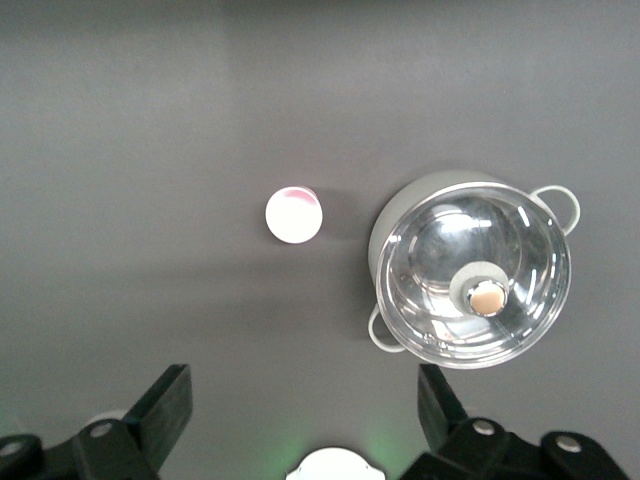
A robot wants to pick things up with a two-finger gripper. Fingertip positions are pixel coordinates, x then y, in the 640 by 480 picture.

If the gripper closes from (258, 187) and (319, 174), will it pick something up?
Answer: No

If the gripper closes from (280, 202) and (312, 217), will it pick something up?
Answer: No

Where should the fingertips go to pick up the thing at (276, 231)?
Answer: [[269, 194], [323, 227]]

